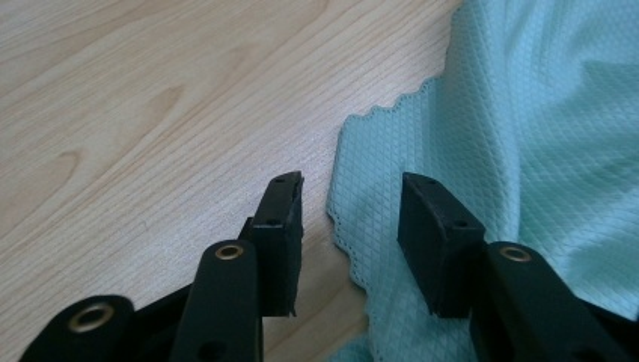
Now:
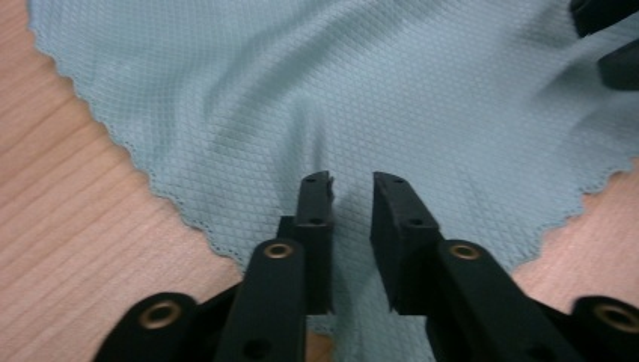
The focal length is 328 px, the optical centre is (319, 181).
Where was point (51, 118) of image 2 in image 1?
hidden
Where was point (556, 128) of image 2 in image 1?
out of view
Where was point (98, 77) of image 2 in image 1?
hidden
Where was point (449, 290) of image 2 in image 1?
on the gripper
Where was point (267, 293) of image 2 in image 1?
on the gripper
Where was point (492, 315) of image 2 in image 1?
on the gripper
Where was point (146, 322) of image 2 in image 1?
on the gripper
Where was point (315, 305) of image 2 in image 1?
on the gripper
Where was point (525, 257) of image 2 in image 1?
out of view
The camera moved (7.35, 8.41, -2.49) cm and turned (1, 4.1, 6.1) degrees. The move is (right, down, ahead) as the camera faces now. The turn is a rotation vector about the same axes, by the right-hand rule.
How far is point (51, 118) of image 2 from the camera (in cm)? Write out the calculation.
In image 1: hidden, so can't triangulate
Depth ≈ 13.1 cm
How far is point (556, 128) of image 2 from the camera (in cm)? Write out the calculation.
In image 1: out of view, so can't triangulate
Depth ≈ 11.2 cm
